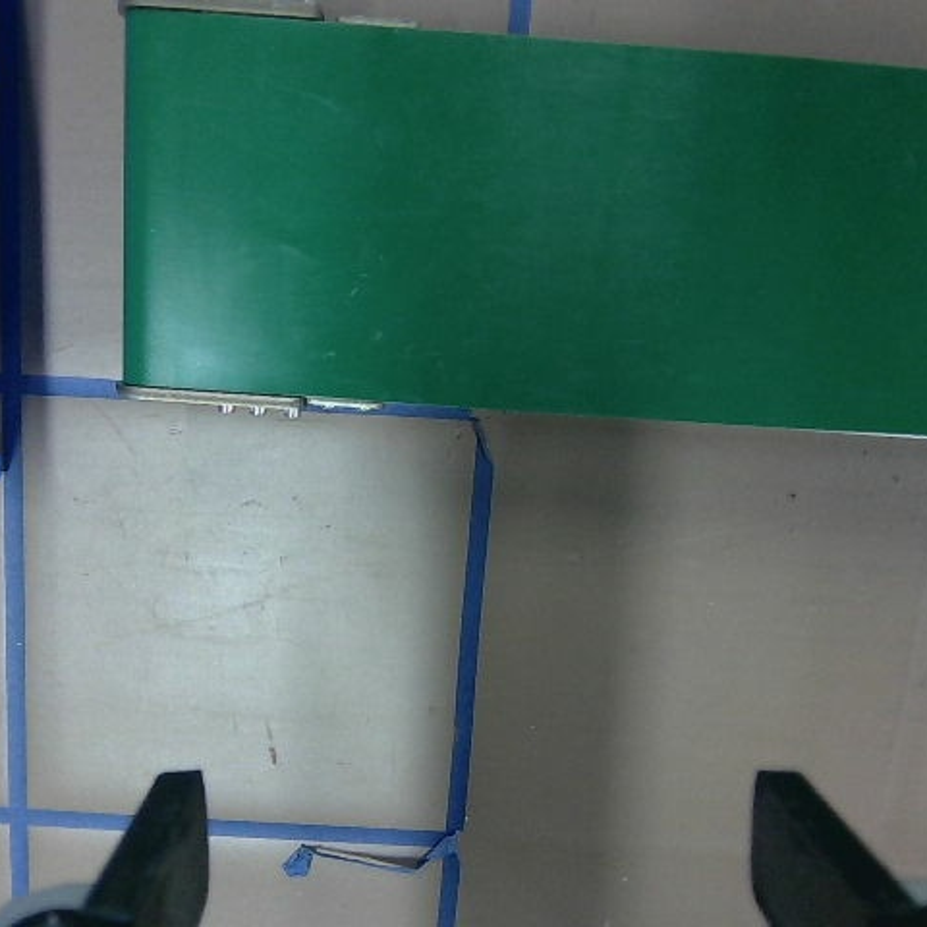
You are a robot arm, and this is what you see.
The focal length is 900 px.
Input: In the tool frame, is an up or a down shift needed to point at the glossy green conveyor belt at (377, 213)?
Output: Up
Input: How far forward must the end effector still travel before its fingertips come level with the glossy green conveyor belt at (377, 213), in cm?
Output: About 23.0 cm
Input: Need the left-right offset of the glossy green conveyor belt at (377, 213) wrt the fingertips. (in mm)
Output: 31 mm to the left
